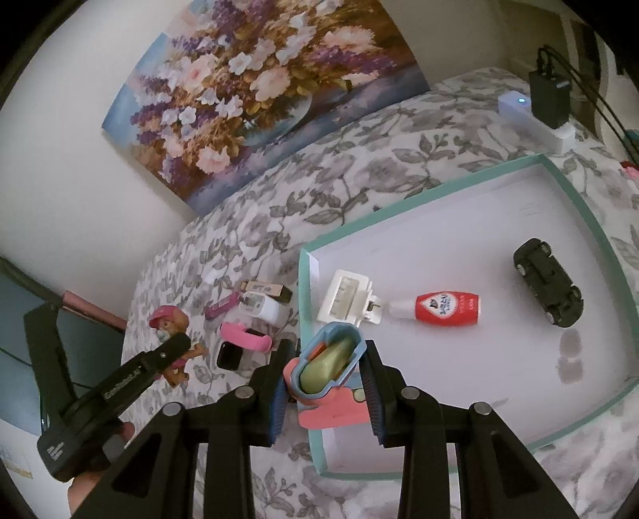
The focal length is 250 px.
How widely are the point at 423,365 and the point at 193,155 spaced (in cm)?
55.3

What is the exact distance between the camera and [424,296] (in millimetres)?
184

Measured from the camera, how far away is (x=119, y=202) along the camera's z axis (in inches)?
21.44

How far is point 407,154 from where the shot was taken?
0.279m

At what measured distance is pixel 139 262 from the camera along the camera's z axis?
2.596 ft

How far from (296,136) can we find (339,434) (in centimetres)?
47.1

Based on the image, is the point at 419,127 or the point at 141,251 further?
the point at 141,251

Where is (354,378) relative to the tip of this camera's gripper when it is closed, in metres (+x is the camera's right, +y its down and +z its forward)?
(0.023, 0.040, 0.053)

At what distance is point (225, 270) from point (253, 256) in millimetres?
67

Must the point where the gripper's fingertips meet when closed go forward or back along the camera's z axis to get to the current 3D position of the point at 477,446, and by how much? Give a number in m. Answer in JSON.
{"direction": "back", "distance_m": 0.081}

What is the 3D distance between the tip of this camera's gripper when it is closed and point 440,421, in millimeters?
78

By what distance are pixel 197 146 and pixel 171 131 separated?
0.241ft

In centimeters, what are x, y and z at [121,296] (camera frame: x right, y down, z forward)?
(-112.4, 8.5, 102.2)

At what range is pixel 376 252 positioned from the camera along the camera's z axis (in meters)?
0.246

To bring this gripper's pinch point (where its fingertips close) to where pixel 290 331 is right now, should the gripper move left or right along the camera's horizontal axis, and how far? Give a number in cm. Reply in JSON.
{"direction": "left", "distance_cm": 3.9}

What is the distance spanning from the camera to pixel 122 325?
1.241 meters

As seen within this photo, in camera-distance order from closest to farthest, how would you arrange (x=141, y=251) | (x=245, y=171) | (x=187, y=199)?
(x=245, y=171) → (x=187, y=199) → (x=141, y=251)

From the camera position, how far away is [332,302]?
0.712ft

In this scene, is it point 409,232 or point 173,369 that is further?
point 409,232

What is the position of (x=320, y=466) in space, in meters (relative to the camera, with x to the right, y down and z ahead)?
(-0.003, 0.156, 0.165)

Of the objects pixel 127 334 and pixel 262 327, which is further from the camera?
pixel 127 334

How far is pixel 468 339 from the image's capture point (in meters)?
0.168

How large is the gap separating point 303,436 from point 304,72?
0.517 metres

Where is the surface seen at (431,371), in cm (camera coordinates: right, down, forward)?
(8.6, 7.2, 17.5)

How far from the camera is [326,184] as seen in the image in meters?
0.339

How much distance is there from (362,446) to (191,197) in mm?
603

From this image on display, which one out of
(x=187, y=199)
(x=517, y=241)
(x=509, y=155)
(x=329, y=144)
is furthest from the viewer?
(x=187, y=199)
